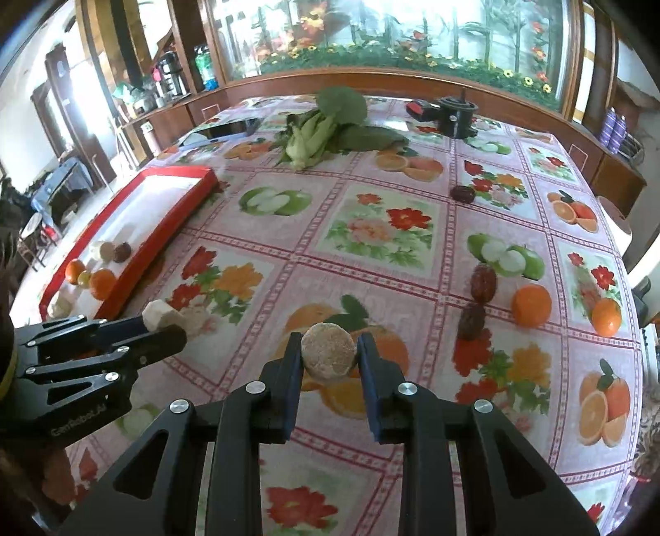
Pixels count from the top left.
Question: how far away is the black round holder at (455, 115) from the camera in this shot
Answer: The depth is 0.297 metres.

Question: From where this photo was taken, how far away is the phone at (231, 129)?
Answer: 0.403 metres or so.

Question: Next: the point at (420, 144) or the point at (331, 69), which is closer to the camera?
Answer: The point at (420, 144) sits closer.

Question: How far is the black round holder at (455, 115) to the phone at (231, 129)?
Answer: Close to 0.396 metres.

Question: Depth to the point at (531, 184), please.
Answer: About 0.243 metres.

